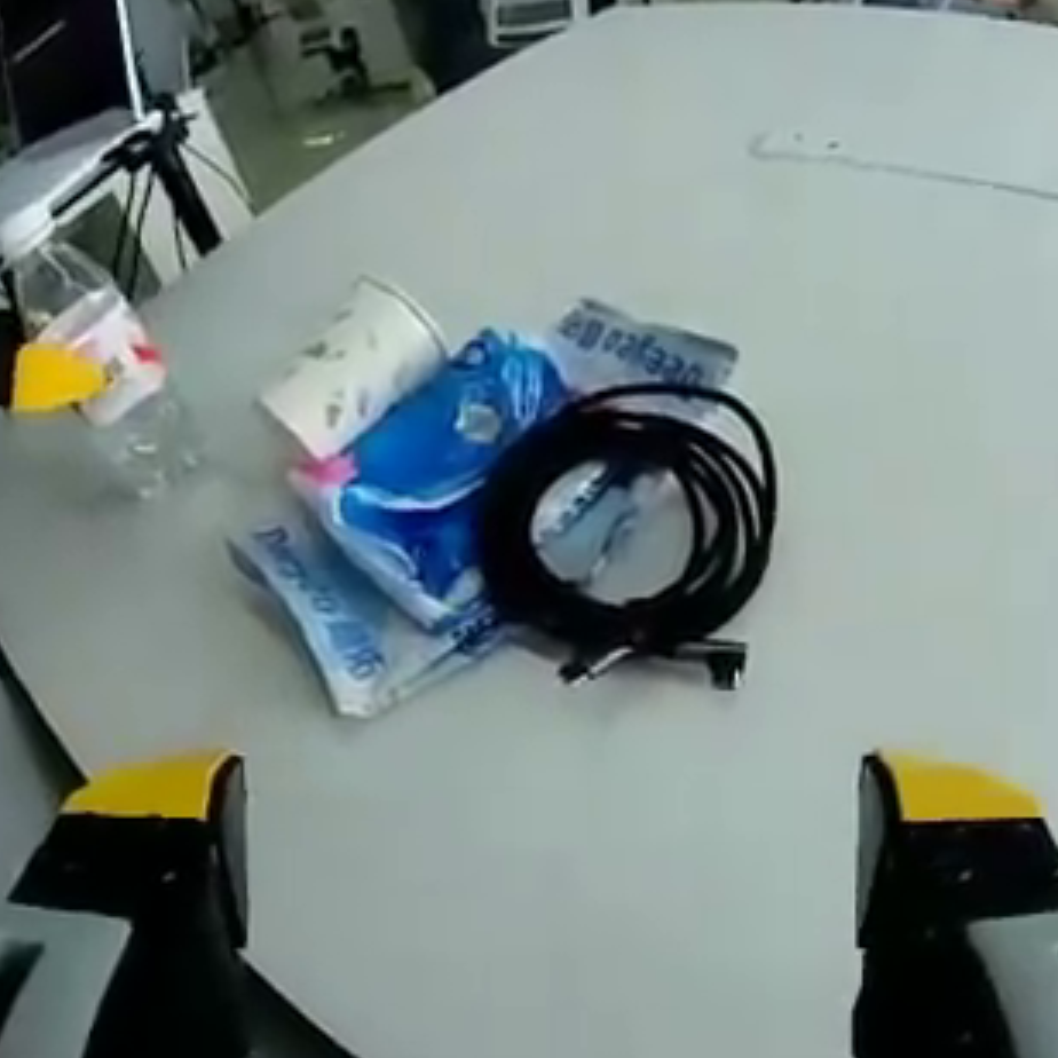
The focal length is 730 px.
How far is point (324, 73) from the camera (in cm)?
419.3
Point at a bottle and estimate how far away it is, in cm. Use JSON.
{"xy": [142, 437], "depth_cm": 33.4}
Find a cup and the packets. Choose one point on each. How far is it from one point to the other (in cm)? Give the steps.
Cup: at (334, 365), depth ≈ 31.7 cm
Packets: at (396, 530), depth ≈ 26.8 cm
Difference in the image plane ≈ 7.7 cm
Depth difference = 31.7 − 26.8 = 4.9 cm
Total distance = √(difference in the image plane² + depth difference²) = √(7.7² + 4.9²) = 9.1 cm
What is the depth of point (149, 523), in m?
0.353
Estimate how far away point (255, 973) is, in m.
0.173
